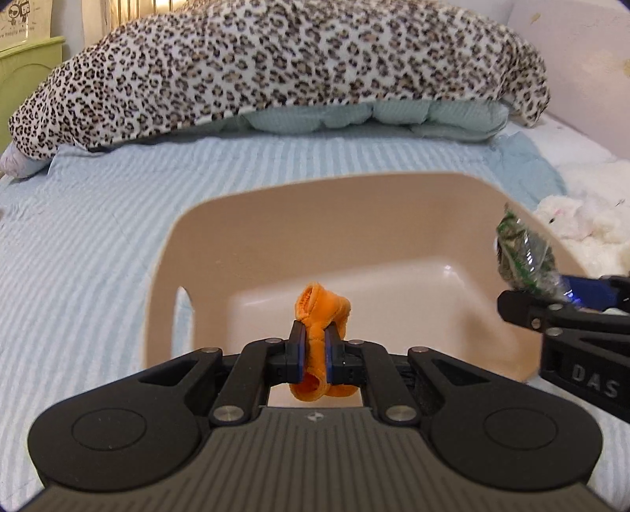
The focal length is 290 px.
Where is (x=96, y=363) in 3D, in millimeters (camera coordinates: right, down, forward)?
(-208, 101, 206)

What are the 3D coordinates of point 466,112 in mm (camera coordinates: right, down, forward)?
(350, -336, 564)

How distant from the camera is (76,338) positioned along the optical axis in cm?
22.0

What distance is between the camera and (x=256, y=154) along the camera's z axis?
0.53 m

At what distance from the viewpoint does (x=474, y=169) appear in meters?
0.52

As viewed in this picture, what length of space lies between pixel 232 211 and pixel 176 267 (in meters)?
0.07

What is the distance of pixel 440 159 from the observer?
539mm

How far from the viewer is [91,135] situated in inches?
20.41

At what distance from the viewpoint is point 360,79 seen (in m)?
0.52

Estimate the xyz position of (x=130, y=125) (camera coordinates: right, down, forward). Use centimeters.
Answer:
(-43.2, -30.4, 53.3)

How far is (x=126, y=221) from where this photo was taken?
36.4cm

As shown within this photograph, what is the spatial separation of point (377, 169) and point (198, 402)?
19.32 inches

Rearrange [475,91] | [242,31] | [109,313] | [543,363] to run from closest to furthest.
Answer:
[543,363]
[109,313]
[242,31]
[475,91]

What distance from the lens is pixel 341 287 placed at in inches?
11.60

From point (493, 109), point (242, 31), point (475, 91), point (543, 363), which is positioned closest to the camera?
point (543, 363)

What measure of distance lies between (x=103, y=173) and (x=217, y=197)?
1.586 ft

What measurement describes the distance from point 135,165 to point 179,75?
21.1 cm

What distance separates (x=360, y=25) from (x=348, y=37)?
0.135ft

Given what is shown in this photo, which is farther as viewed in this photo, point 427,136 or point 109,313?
point 427,136

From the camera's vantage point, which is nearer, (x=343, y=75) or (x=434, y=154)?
(x=343, y=75)

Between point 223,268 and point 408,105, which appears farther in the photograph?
point 408,105

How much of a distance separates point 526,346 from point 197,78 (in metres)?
0.69

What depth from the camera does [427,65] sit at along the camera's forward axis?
1.611 ft
